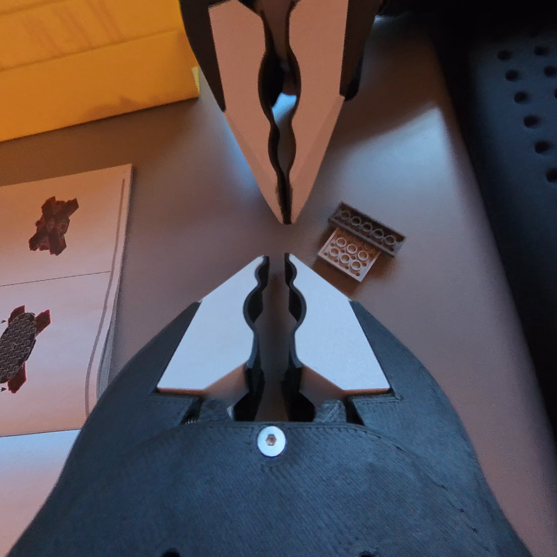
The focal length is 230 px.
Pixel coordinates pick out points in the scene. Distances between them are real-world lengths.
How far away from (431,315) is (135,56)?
0.281m

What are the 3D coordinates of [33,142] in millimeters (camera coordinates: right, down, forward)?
(-234, -130, 223)

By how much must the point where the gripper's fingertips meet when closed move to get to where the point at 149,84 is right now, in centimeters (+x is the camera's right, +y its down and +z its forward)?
(-11.0, -15.2, 4.8)

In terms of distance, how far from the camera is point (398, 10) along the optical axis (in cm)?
20.5

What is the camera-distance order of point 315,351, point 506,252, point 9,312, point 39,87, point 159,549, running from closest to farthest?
1. point 159,549
2. point 315,351
3. point 506,252
4. point 9,312
5. point 39,87

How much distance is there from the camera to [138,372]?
0.069 m

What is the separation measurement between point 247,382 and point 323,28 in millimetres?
147

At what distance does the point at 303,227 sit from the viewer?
0.167 m

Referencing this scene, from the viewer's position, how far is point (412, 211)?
16.1 cm

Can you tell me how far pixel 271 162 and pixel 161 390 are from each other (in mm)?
113

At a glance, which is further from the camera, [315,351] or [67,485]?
[315,351]

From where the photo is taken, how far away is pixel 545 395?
11.9 centimetres

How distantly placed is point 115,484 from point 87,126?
0.974 ft

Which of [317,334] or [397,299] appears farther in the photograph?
[397,299]

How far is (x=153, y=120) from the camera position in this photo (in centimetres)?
21.6

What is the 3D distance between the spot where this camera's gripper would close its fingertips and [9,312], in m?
0.197

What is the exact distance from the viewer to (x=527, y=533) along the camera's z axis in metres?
0.106

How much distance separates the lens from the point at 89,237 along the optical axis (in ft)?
0.596

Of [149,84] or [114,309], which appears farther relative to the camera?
[149,84]

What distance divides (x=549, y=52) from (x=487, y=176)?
4.18 inches

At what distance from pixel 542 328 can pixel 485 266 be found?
0.042 metres

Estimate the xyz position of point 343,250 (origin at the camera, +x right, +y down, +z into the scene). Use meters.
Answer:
(0.043, -0.019, 0.155)

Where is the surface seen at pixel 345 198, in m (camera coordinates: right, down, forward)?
(0.049, -0.058, 0.170)

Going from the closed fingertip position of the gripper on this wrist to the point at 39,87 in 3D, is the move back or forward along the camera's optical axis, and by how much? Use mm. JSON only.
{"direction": "forward", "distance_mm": 35}

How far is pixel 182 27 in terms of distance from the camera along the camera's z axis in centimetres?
16.8

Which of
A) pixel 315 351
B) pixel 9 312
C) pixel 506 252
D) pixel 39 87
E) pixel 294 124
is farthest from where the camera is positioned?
pixel 39 87

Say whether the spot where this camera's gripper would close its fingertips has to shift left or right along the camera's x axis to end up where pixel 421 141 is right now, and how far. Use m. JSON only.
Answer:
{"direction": "right", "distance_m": 0.110}
